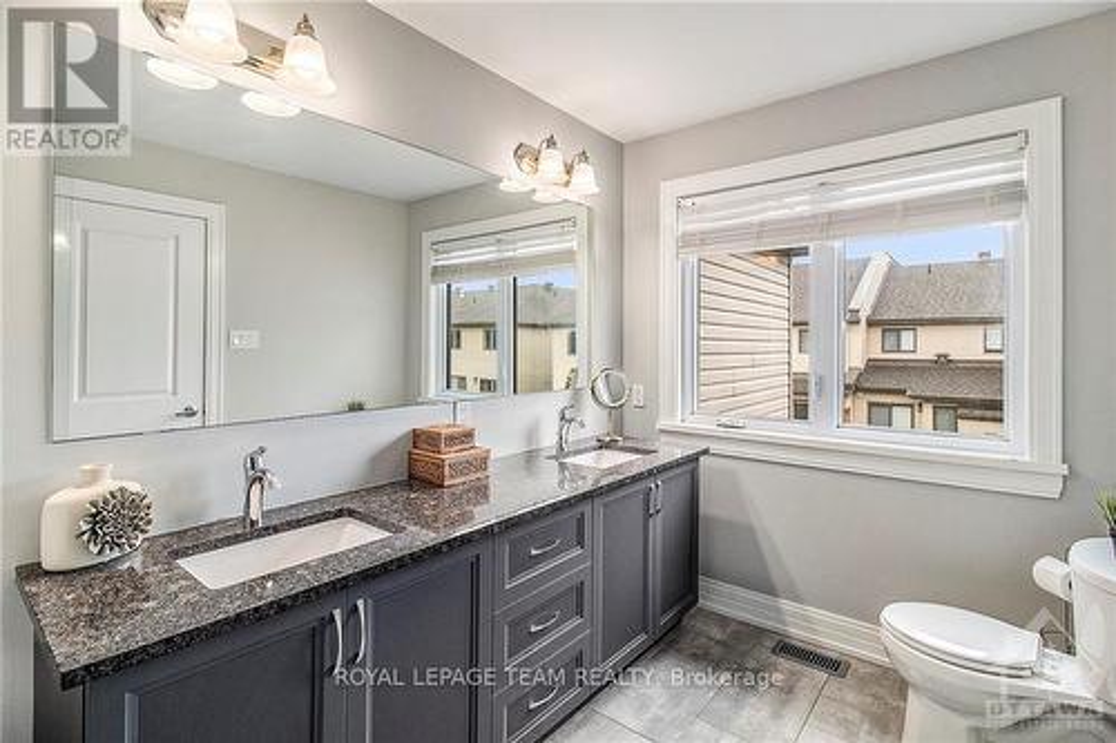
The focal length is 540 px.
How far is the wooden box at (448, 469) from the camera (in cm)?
187.1
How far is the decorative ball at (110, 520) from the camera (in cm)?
114.9
